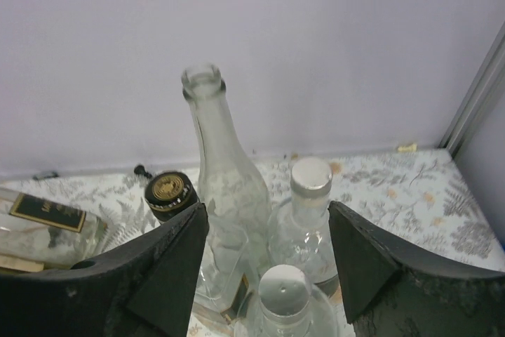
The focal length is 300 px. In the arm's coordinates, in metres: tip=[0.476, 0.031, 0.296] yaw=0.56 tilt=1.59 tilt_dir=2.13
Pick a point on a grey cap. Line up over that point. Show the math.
Grey cap: pixel (310, 171)
Going straight down, the gripper lands at: (274, 261)
Gap right in the image ≈ 0.029 m
Gap up in the image ≈ 0.073 m
Image right, in the arm's axes = (cos(yaw), sin(yaw)) = (cos(0.56), sin(0.56)) = (0.847, 0.531)
Image up, in the arm's axes = (-sin(yaw), cos(yaw)) = (-0.531, 0.847)
Move = gap right · image right + gap up · image up = 0.029 · (0.847, 0.531) + 0.073 · (-0.531, 0.847) = (-0.014, 0.077) m
Goal = tip + move = (0.476, 0.031) + (-0.014, 0.077) = (0.462, 0.108) m
Length of the move = √((-0.014)² + 0.077²) = 0.078 m
Already lined up (within 0.02 m)? 0.078 ≥ 0.02, so no
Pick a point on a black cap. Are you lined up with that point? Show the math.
Black cap: pixel (170, 193)
Going straight down, the gripper lands at: (274, 261)
Gap right in the image ≈ -0.058 m
Gap up in the image ≈ 0.024 m
Image right, in the arm's axes = (cos(yaw), sin(yaw)) = (cos(0.56), sin(0.56)) = (0.847, 0.531)
Image up, in the arm's axes = (-sin(yaw), cos(yaw)) = (-0.531, 0.847)
Move = gap right · image right + gap up · image up = -0.058 · (0.847, 0.531) + 0.024 · (-0.531, 0.847) = (-0.062, -0.010) m
Goal = tip + move = (0.476, 0.031) + (-0.062, -0.010) = (0.414, 0.021) m
Length of the move = √((-0.062)² + (-0.010)²) = 0.063 m
Lined up (within 0.02 m)? 0.063 ≥ 0.02, so no
